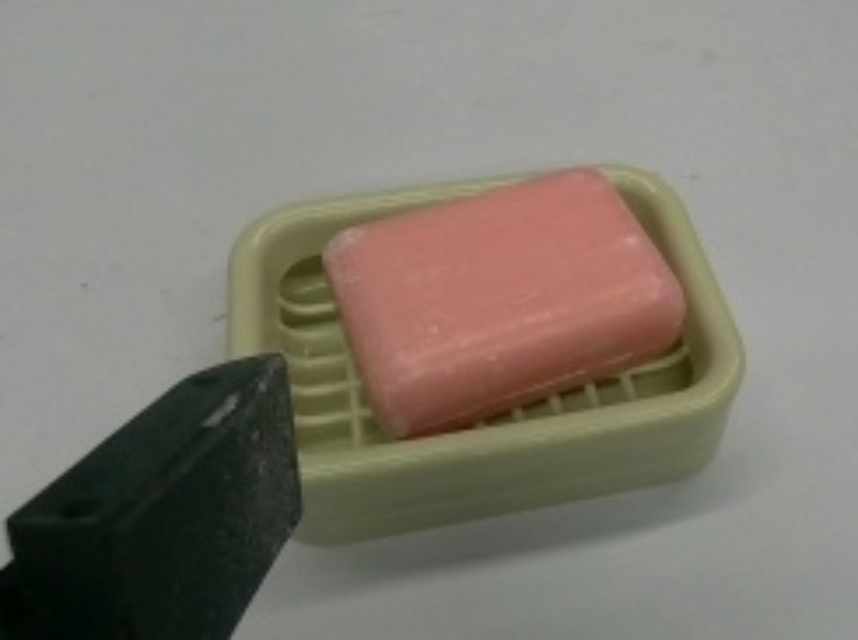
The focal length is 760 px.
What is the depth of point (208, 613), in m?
0.073
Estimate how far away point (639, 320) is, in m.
0.177
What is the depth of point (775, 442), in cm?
20.6
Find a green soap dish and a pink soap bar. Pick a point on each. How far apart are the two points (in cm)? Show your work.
Green soap dish: at (618, 435), depth ≈ 17.3 cm
Pink soap bar: at (509, 288), depth ≈ 17.4 cm
Offset across the image ≈ 4.2 cm
Depth offset = 17.4 - 17.3 = 0.1 cm
Distance = √(offset across the image² + depth offset²) = √(4.2² + 0.1²) = 4.2 cm
